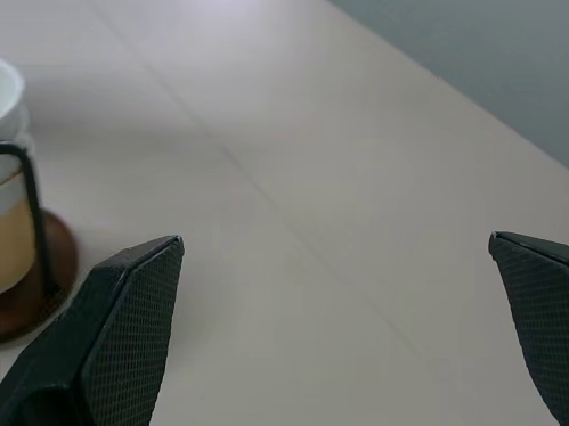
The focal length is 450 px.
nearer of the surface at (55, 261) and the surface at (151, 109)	surface at (55, 261)
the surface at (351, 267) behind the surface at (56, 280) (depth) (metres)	0.092
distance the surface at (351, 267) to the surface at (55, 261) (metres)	0.216
